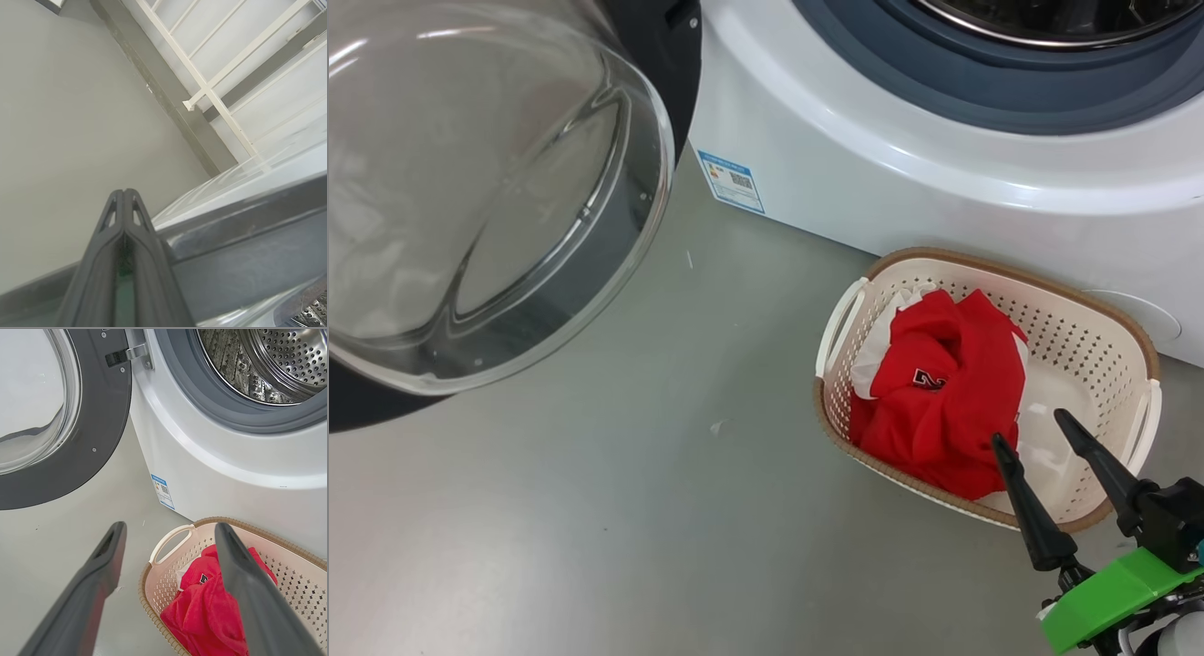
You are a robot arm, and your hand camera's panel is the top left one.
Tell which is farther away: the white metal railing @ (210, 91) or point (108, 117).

the white metal railing @ (210, 91)

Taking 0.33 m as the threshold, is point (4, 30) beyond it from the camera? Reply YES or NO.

YES

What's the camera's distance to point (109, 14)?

1.22 m

